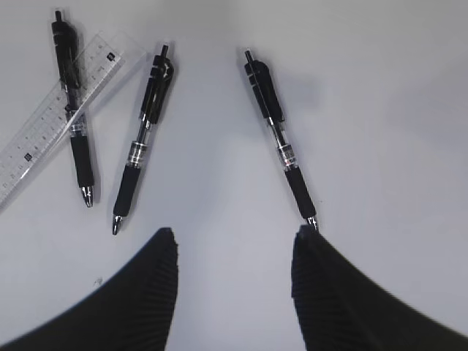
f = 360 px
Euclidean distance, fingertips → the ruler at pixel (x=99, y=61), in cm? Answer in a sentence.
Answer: The distance separating the ruler from the fingertips is 19.8 cm.
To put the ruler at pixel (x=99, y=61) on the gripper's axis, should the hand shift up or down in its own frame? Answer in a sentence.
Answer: To aim directly at the ruler at pixel (x=99, y=61), the end effector must shift, in its own frame, up.
